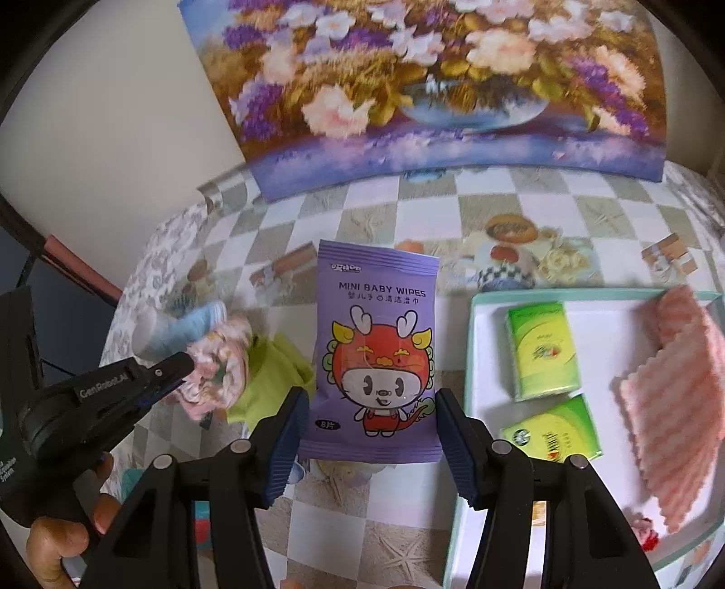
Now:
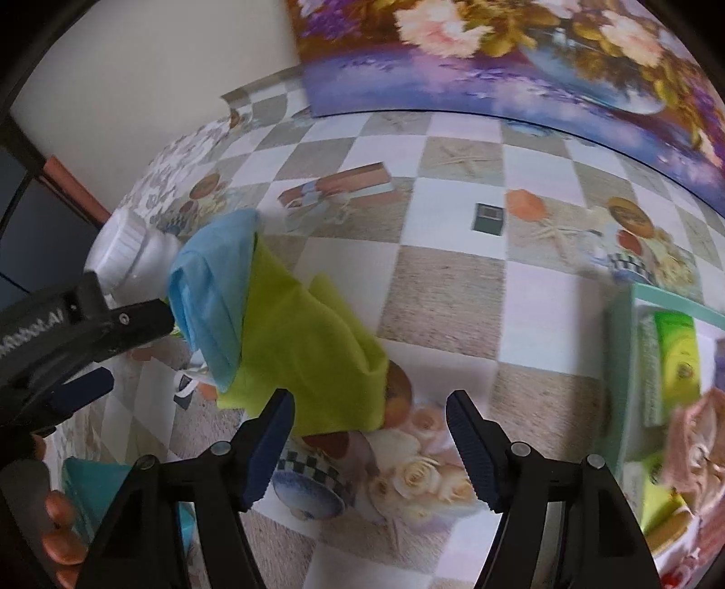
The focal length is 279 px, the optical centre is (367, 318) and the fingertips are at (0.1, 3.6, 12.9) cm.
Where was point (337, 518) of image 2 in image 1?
[302, 481]
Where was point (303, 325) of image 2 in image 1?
[270, 364]
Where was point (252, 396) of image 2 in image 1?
[248, 411]
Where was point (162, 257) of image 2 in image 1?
[179, 328]
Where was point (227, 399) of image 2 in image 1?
[233, 416]
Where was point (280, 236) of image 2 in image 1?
[253, 308]
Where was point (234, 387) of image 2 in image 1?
[236, 407]
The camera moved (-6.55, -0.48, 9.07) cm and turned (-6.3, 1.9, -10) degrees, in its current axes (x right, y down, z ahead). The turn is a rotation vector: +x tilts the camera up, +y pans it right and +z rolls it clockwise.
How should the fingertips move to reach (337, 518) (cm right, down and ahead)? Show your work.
In image 1: (302, 481)
Lens distortion: too large to triangulate
Estimated depth ≈ 11.9 cm
Right of the camera ≈ -1.6 cm
Down from the camera ≈ 10.6 cm
From the fingertips = (right, down, depth) − fingertips = (-1.6, 10.6, 11.9) − (0.1, 3.6, 12.9) = (-1.7, 7.0, -1.0) cm
Is that point where the fingertips would close? no
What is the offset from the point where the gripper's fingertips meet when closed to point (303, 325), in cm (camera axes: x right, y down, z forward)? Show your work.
In image 1: (270, 364)
Lens distortion: too large to triangulate
Estimated depth ≈ 13.7 cm
Right of the camera = (x − centre x) × depth ÷ focal length = (303 − 367) × 13.7 ÷ 279 = -3.1 cm
Down from the camera = (y − centre y) × depth ÷ focal length = (325 − 318) × 13.7 ÷ 279 = 0.3 cm
From the fingertips = (right, down, depth) − fingertips = (-3.1, 0.3, 13.7) − (0.1, 3.6, 12.9) = (-3.2, -3.3, 0.8) cm
Is that point where the fingertips would close? no
